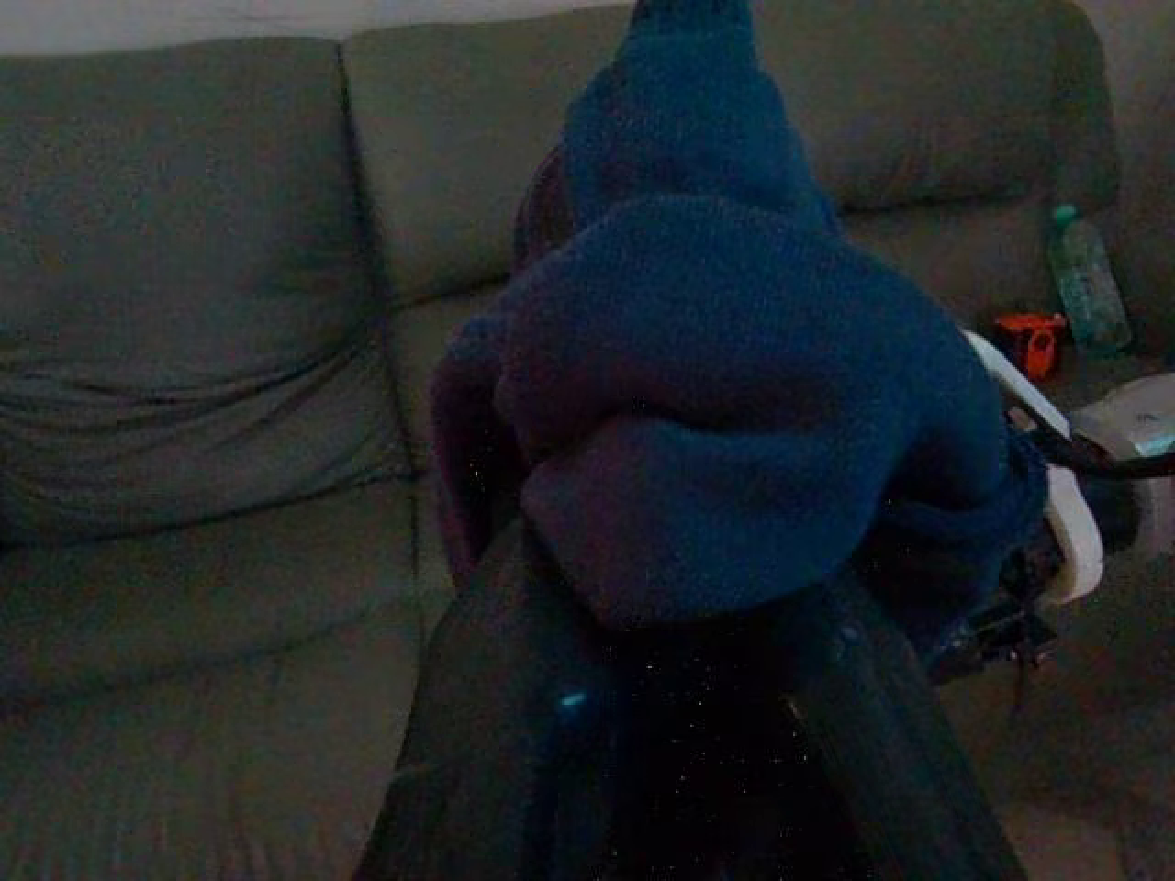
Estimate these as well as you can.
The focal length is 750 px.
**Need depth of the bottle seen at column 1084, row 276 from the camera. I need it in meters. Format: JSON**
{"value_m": 1.124}

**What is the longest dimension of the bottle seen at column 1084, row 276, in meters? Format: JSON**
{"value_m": 0.235}

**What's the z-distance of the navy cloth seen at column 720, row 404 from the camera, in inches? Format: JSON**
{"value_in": 2.4}

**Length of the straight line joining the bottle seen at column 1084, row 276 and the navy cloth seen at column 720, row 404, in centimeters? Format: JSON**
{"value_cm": 131.3}

